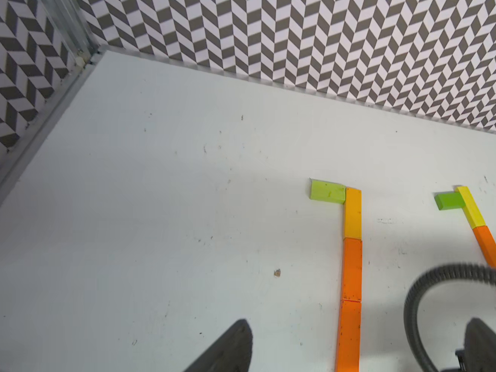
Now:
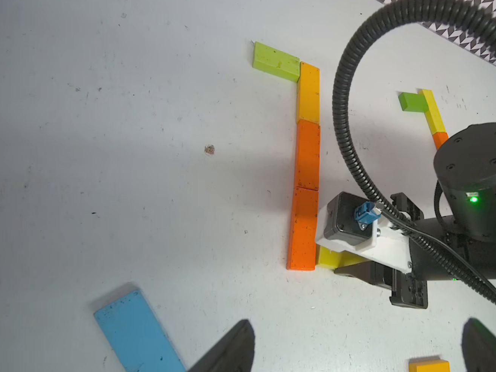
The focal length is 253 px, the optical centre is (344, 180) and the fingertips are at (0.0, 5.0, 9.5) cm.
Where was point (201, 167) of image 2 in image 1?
[271, 288]
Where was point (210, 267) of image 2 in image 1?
out of view
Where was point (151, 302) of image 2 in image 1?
out of view
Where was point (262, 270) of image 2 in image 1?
out of view
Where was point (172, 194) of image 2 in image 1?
[250, 313]
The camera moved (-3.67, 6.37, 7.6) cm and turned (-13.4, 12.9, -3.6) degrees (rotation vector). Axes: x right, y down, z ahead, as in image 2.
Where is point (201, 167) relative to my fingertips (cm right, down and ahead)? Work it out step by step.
Match in image 1: (271, 288)
Lens distortion: small, but non-square pixels can throw off triangulation
Depth by eye ≈ 26.7 cm
Right of the camera = (x − centre x) × depth ÷ focal length = (201 − 344) × 26.7 ÷ 253 = -15.1 cm
Down from the camera = (y − centre y) × depth ÷ focal length = (167 − 180) × 26.7 ÷ 253 = -1.4 cm
Offset = (right, down, depth) − fingertips = (-15.1, -1.4, 26.7) − (0.0, 5.0, 9.5) = (-15.1, -6.4, 17.2) cm
Between the fingers? no
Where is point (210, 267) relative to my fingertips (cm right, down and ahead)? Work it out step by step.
Match in image 1: out of view, so can't triangulate
Depth by eye ≈ 24.5 cm
Right of the camera ≈ -13.1 cm
Down from the camera ≈ 8.0 cm
Offset = (right, down, depth) − fingertips = (-13.1, 8.0, 24.5) − (0.0, 5.0, 9.5) = (-13.1, 3.0, 15.0) cm
Between the fingers? no
